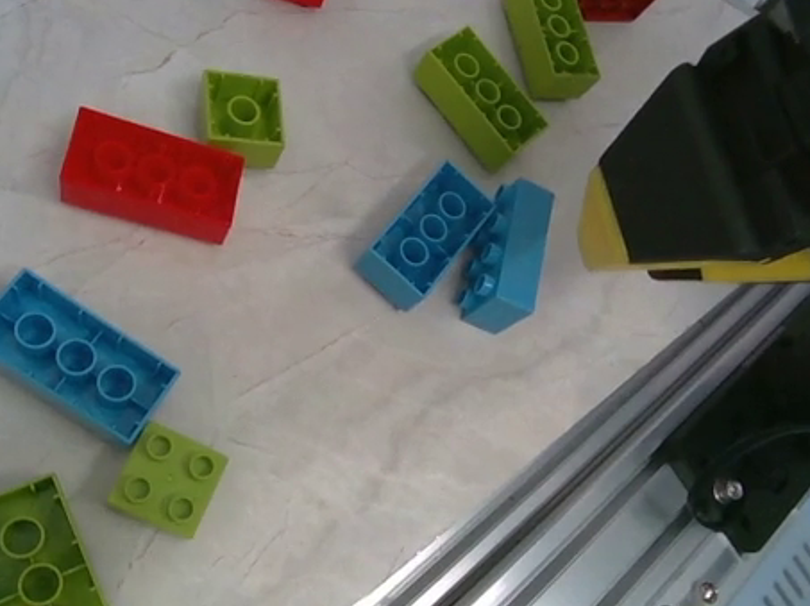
Query: Please tell me how long the red lego located at (127,170) is.
Result: It's about 6.3 centimeters long.
Query: Estimate the red lego located at (127,170)'s real width, not how big it looks in the image.
Result: Best guess: 3.6 centimeters.
Query: Work out how far the long blue brick located at (36,335) is from the camera's viewpoint.
Result: 23.9 centimeters.
Query: Who's farther from the camera here, the green brick located at (20,537) or the red lego located at (127,170)?
Result: The red lego is further away.
